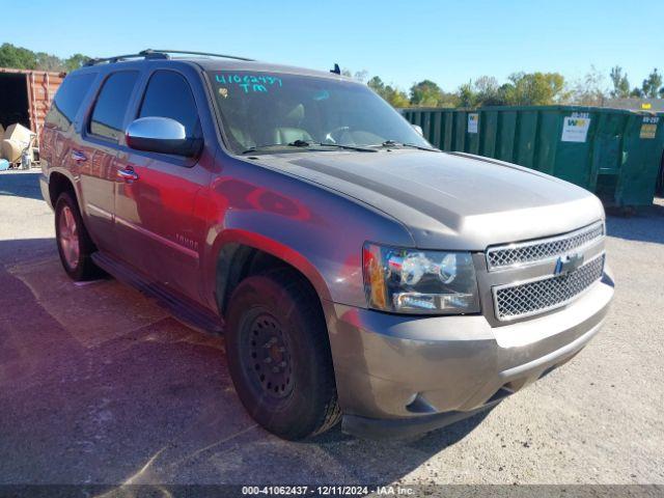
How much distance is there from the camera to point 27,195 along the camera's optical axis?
11023 millimetres

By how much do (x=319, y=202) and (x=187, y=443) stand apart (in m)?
1.44

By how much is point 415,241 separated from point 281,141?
1.46 m

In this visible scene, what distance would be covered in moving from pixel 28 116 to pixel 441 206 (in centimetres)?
2105

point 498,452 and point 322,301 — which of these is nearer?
point 322,301

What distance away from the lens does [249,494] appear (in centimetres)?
248

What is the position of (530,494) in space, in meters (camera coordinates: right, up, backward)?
(0.91, -1.13, -2.53)

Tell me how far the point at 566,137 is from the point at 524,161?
898 millimetres

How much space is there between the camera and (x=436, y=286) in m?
2.26

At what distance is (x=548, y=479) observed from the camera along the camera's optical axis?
2.64m

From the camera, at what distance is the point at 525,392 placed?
3.46m

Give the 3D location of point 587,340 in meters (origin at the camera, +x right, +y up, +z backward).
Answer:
(1.30, -0.47, -2.81)

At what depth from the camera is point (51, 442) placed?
9.29 ft

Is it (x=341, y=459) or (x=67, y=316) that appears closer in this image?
(x=341, y=459)

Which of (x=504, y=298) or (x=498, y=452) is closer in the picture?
(x=504, y=298)

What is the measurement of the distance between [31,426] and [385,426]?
1.95 metres

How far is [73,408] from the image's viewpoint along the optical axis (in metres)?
3.15

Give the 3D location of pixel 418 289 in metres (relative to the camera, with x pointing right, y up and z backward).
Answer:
(0.35, -0.17, -2.25)

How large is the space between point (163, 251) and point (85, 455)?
134 centimetres

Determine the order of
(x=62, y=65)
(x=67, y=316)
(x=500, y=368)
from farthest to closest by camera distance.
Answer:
(x=62, y=65)
(x=67, y=316)
(x=500, y=368)

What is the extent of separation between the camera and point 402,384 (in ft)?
7.36

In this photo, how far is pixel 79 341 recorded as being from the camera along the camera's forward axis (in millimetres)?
4031

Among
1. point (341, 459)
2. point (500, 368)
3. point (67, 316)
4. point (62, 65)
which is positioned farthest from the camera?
point (62, 65)
